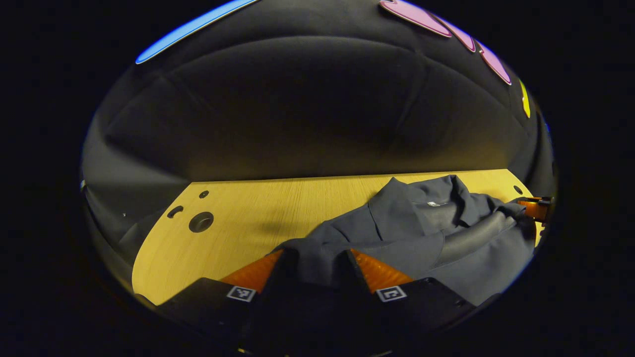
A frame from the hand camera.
- the wooden table at (258, 223) distance to camera: 21.5 cm
- the dark grey collared garment at (412, 233) distance from viewpoint: 17.1 cm
- the spot at pixel (369, 138) camera distance: 21.8 cm
- distance from camera to the spot at pixel (223, 173): 28.4 cm
- depth at the spot at pixel (273, 79): 13.8 cm
- farthest of the spot at pixel (244, 250) and the spot at pixel (348, 129): the spot at pixel (348, 129)
- camera depth of the spot at pixel (214, 269): 14.1 cm
